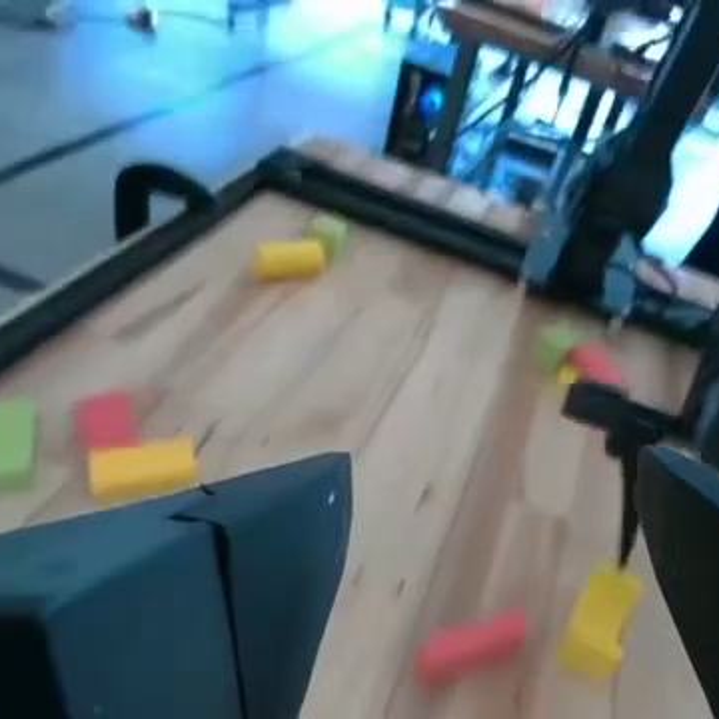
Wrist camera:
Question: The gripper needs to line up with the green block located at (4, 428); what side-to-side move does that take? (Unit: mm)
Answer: 275 left

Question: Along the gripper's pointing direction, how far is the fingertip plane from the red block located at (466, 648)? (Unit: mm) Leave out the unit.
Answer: 178

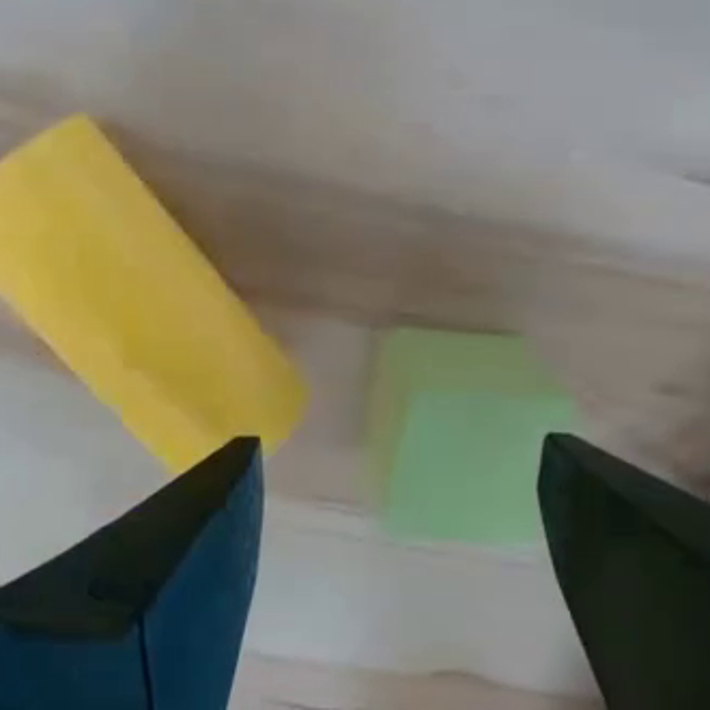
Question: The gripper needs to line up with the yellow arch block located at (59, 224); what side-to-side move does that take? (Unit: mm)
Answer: 52 left

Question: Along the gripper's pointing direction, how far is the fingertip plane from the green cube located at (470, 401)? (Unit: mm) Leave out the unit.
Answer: 10

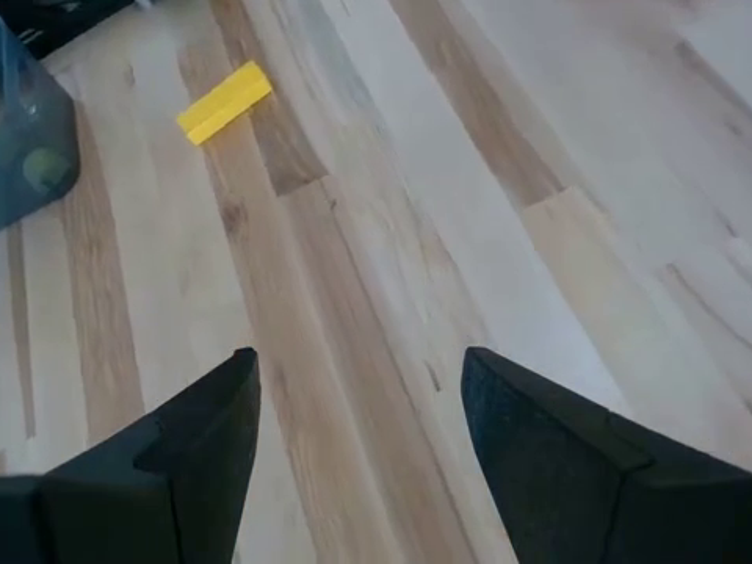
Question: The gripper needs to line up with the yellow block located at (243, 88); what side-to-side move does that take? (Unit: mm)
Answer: 64 left

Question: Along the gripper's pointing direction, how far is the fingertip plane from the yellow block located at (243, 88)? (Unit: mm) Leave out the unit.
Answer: 316

